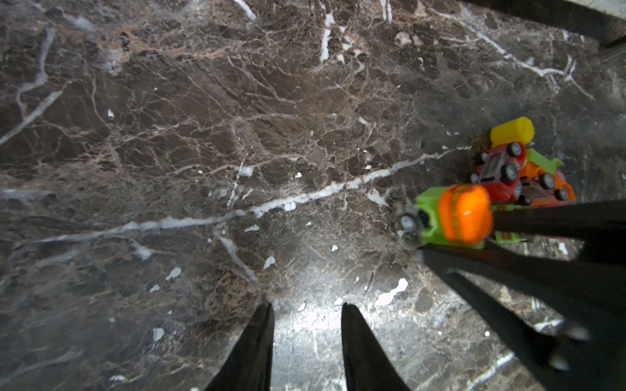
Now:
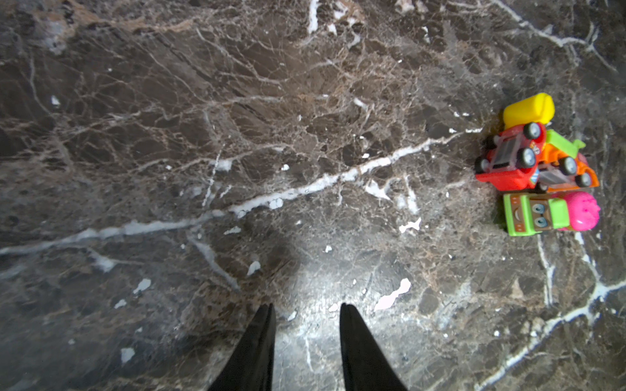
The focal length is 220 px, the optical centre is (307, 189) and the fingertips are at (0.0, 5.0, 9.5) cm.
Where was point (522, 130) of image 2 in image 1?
[506, 148]
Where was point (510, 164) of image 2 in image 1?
[495, 178]
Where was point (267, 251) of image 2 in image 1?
[281, 248]
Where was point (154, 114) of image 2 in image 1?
[190, 127]
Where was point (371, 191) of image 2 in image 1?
[373, 198]
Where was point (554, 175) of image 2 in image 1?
[535, 189]
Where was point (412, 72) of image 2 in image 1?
[410, 96]
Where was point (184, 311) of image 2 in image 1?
[208, 298]
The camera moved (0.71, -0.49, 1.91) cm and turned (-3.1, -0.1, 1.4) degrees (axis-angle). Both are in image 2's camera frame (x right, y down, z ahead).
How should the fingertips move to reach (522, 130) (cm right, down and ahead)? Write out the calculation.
Match in image 1: (506, 148)
Lens distortion: small
With the camera's turn undone = (506, 148) rotated by (3.1, 0.1, -1.4) degrees = (508, 131)
Parallax in x = 508 - 522 = -14 px
Pixels from centre = 508 - 307 = 201 px
Depth = (focal length × move right - pixels from centre × move ahead) / parallax = (220 × 0.71 - 201 × 1.91) / (-14) = (156.2 - 383.91) / (-14) = -227.71 / (-14) = 16.3 cm
Right of the camera ≈ 16.0 cm
Down from the camera ≈ -4.1 cm
Offset = (right, down, depth) - fingertips = (16.0, -4.1, 16.3) - (0.0, 5.0, 9.5) = (16.0, -9.1, 6.8) cm
Between the fingers? no
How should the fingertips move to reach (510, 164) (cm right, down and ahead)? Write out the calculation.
Match in image 1: (495, 178)
Lens distortion: small
With the camera's turn undone = (495, 178) rotated by (3.1, 0.1, -1.4) degrees = (496, 161)
Parallax in x = 496 - 510 = -14 px
Pixels from centre = 496 - 307 = 189 px
Depth = (focal length × move right - pixels from centre × move ahead) / parallax = (220 × 0.71 - 189 × 1.91) / (-14) = (156.2 - 360.99) / (-14) = -204.79 / (-14) = 14.6 cm
Right of the camera = (x - centre x) × depth / focal length = (510 - 307) × 14.6 / 220 = 13.5 cm
Down from the camera = (y - centre y) × depth / focal length = (164 - 189) × 14.6 / 220 = -1.7 cm
Offset = (right, down, depth) - fingertips = (13.5, -1.7, 14.6) - (0.0, 5.0, 9.5) = (13.5, -6.7, 5.1) cm
Between the fingers? no
